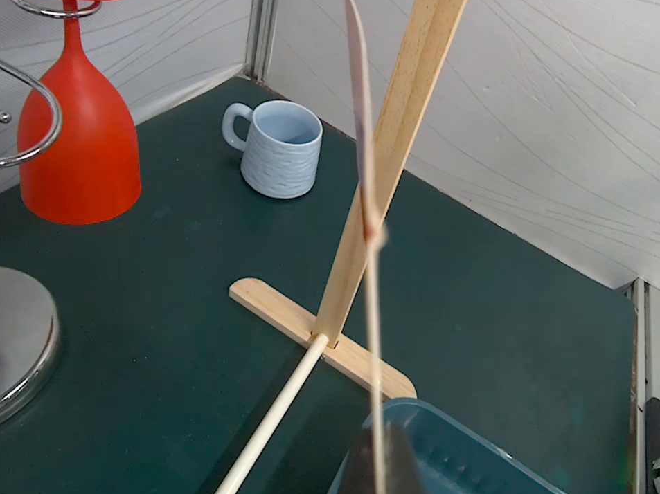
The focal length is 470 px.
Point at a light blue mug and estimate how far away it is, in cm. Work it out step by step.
Location: (280, 163)
Opposite edges: (272, 101), (272, 197)
Size in the image = 197 - 101 = 96 px
True size: about 12.0 cm
Depth = focal length * true size / size in the image = 470 * 12.0 / 96 = 58.8 cm
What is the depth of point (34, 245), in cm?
47.5
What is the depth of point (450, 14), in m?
0.258
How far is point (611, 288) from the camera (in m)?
0.684
